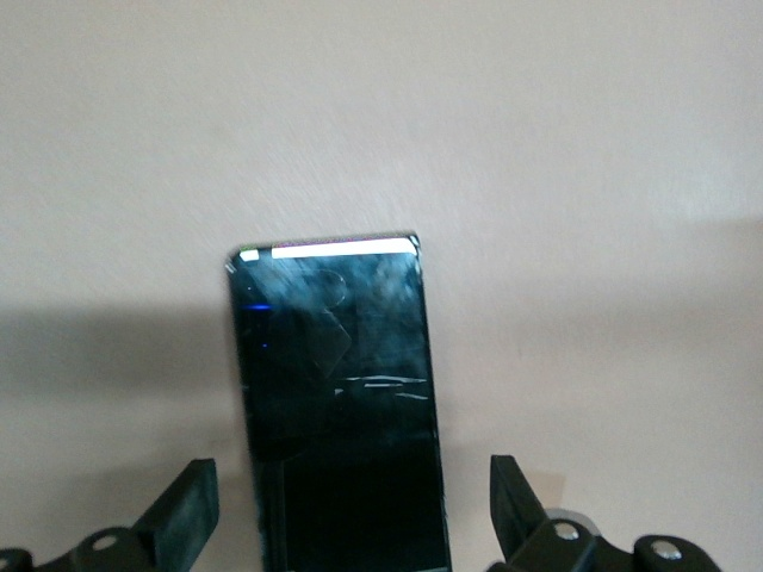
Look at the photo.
The off-center distance of the black flip phone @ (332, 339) from the gripper centerline is 1.0 centimetres left.
The remaining forward travel before the fingers are even with the black flip phone is 1.8 centimetres.
Going by the hand-eye camera, the hand must shift toward the black flip phone up.
